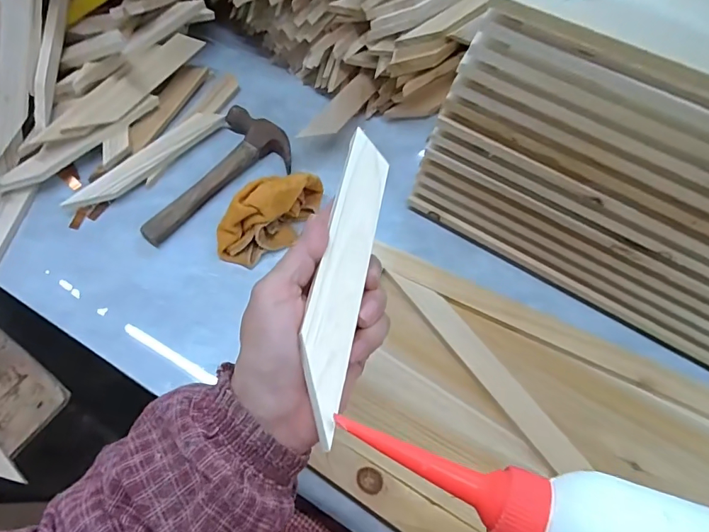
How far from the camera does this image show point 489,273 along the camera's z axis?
1.503 ft

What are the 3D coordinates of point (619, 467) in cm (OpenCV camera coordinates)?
(21.6, 16.8, 38.6)

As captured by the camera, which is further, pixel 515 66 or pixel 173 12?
pixel 173 12

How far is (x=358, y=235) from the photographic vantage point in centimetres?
25.7

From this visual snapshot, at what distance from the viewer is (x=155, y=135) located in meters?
0.48

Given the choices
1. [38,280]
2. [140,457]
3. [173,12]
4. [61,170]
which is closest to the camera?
[140,457]

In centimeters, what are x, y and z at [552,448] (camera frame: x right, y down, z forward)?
(15.7, 14.8, 37.2)

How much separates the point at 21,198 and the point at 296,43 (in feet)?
1.16

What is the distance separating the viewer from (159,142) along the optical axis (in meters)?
0.48

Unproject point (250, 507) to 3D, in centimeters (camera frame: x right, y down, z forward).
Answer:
(-4.8, 11.0, 19.4)

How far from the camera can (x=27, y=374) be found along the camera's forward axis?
22.52 inches

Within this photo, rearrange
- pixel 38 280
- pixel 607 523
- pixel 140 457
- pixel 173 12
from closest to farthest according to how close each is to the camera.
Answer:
pixel 607 523
pixel 140 457
pixel 38 280
pixel 173 12

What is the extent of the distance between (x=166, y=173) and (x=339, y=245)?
31.2cm

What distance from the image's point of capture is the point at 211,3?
58.1 cm

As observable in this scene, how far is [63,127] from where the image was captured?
424 mm

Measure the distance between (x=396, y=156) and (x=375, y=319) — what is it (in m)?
0.33

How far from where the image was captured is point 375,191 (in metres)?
0.28

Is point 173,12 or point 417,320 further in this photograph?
point 173,12

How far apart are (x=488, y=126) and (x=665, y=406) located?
11.26 inches

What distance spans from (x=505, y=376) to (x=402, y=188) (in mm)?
225

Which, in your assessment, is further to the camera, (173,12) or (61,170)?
(173,12)

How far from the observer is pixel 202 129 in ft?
1.64

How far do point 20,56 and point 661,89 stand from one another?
0.54 metres
